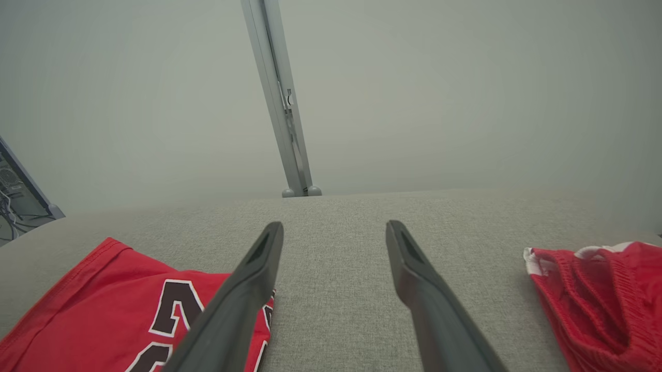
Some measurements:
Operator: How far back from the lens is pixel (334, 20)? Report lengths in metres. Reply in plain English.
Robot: Measured from the camera, pixel (334, 20) is 0.527 meters away.
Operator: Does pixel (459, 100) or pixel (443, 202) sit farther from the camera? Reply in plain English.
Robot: Between pixel (443, 202) and pixel (459, 100), the one that lies farther from the camera is pixel (459, 100).
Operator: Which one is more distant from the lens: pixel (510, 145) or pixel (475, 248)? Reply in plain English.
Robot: Of pixel (510, 145) and pixel (475, 248), the more remote from the camera is pixel (510, 145).
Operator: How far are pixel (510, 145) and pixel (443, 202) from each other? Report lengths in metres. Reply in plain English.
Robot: The segment joining pixel (510, 145) and pixel (443, 202) has a length of 0.383 meters.
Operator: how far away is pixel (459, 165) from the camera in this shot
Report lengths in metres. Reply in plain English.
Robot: The camera is separated from pixel (459, 165) by 0.639 meters.
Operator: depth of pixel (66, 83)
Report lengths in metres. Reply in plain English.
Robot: Pixel (66, 83) lies at roughly 0.679 meters from the camera.
